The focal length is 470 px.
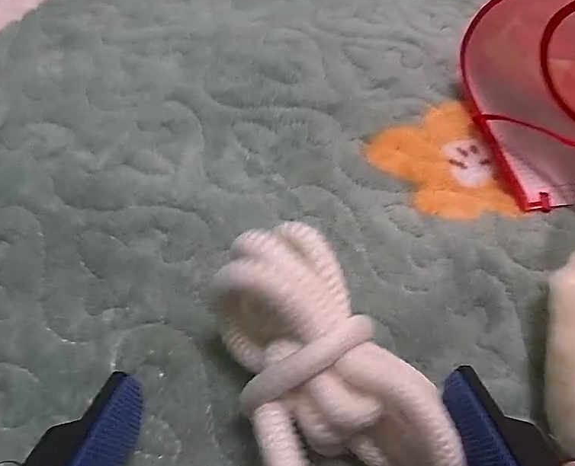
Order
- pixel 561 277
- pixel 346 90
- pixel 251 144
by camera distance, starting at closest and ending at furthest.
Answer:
pixel 561 277
pixel 251 144
pixel 346 90

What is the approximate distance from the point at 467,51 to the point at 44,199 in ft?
0.588

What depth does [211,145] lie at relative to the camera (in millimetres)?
162

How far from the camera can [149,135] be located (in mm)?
161

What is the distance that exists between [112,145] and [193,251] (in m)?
0.053

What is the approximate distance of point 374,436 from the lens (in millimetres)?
103

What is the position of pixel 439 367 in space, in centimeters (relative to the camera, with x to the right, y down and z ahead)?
(4.5, 3.9, 12.9)

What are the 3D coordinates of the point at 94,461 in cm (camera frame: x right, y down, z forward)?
(-4.0, 4.6, 8.2)

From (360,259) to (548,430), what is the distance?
3.21 inches

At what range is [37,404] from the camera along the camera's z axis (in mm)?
109

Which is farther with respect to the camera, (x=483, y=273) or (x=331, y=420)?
(x=483, y=273)

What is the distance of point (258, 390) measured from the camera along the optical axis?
0.340ft

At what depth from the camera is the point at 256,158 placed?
6.34 inches

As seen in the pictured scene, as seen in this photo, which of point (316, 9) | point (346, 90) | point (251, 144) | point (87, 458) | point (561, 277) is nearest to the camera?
point (87, 458)

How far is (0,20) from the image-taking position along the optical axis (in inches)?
7.81

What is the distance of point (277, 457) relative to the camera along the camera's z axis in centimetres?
9.5

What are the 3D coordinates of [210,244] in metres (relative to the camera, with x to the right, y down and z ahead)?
(-0.023, 0.003, 0.141)

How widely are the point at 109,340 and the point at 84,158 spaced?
6.7cm

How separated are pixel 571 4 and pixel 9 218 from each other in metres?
0.208

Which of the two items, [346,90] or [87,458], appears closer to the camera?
[87,458]

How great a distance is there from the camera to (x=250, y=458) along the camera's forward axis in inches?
4.30

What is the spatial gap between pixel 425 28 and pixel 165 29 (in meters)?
0.129
